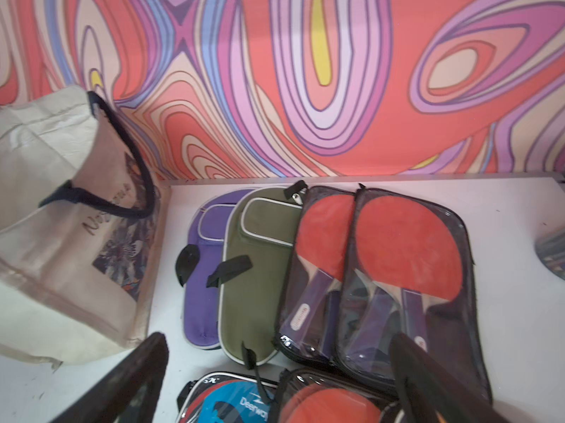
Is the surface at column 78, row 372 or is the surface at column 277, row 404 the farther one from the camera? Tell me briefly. I think the surface at column 78, row 372.
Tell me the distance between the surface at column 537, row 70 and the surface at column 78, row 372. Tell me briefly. Somewhere around 801 millimeters.
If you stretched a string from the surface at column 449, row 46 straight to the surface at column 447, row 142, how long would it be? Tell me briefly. Roughly 162 millimeters in a straight line.
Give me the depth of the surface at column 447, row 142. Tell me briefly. 458 millimeters.
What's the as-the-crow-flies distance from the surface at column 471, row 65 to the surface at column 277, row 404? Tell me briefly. roughly 508 millimeters
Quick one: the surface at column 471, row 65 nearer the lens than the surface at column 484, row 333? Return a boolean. false
